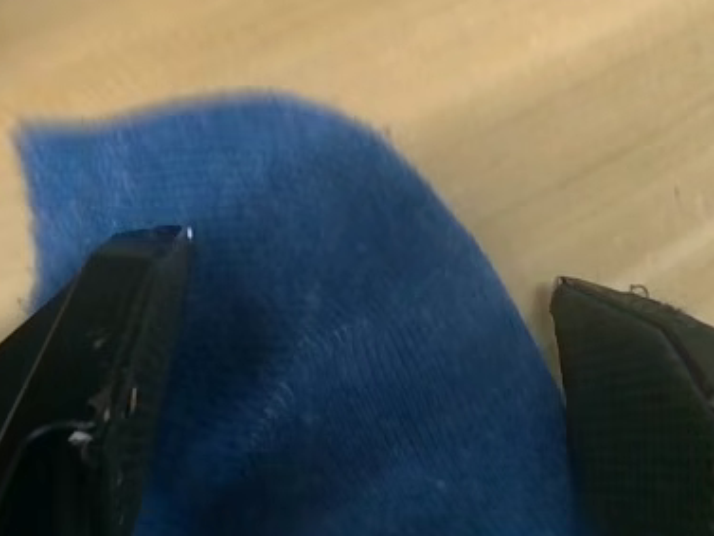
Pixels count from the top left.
measured distance the blue sock seen at <326, 406> to point <258, 237> - 0.025 metres
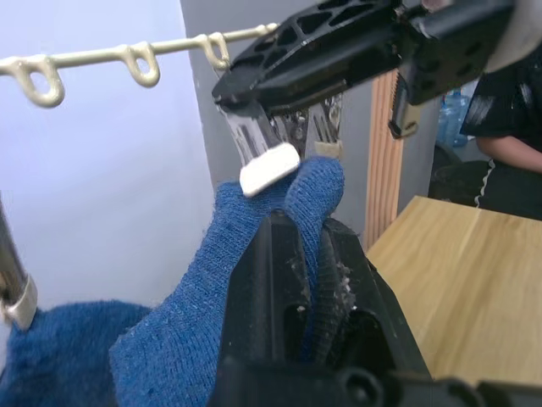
measured distance the clip seen at <269, 166> to point <279, 37> - 0.046 metres
